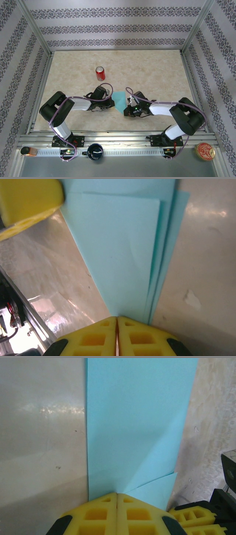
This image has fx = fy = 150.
how far is the paper at (136, 424) off the gripper line vertically in the hand cam
I need it in cm. Just the number. Count up as positive.

+4.4

What's the remaining forward stroke to the paper at (136, 424)? I need it in cm. Just the number.

2.1

From the jaws, how far left or right is the paper at (136, 424)? I need it in cm. Just the number. Positive means right.

+1.3

